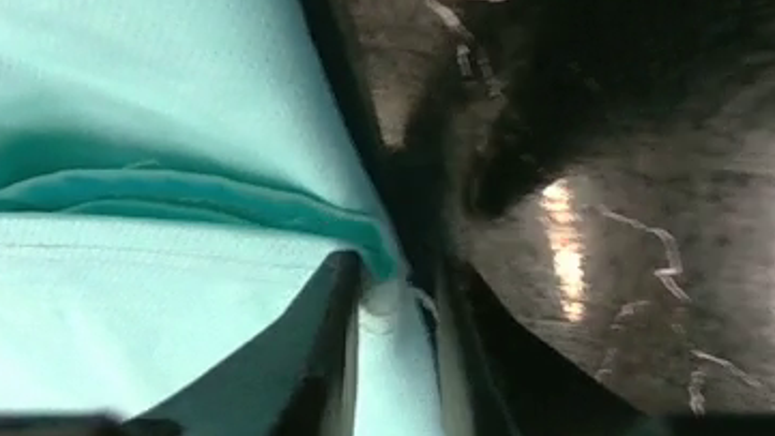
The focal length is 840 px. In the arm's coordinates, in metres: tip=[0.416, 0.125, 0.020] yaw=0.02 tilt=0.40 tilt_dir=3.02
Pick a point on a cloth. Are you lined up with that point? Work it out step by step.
Cloth: at (26, 129)
Spot straight below the gripper: (419, 224)
Offset right in the image ≈ -0.077 m
Offset up in the image ≈ 0.008 m
Image right, in the arm's axes = (cos(yaw), sin(yaw)) = (cos(0.02), sin(0.02)) = (1.000, 0.020)
Image up, in the arm's axes = (-sin(yaw), cos(yaw)) = (-0.020, 1.000)
Move = offset right × image right + offset up × image up = -0.077 × (1.000, 0.020) + 0.008 × (-0.020, 1.000) = (-0.077, 0.006) m
Target = tip + move = (0.416, 0.125) + (-0.077, 0.006) = (0.339, 0.131) m
Length of the move = √((-0.077)² + 0.006²) = 0.077 m
Lined up (within 0.02 m)? 0.077 ≥ 0.02, so no
